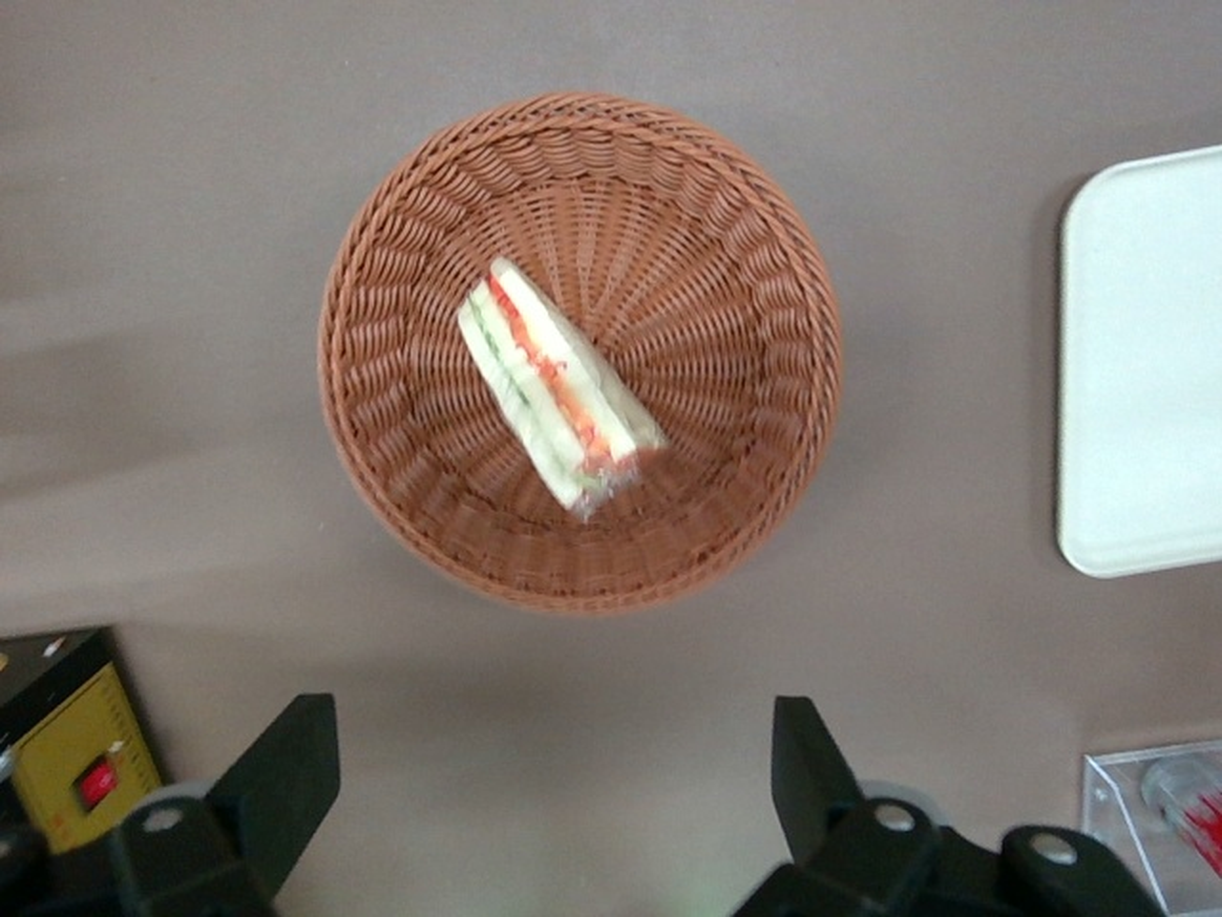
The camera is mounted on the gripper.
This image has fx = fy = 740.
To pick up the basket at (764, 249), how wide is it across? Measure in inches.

11.2

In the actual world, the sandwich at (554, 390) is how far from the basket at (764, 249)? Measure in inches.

5.6

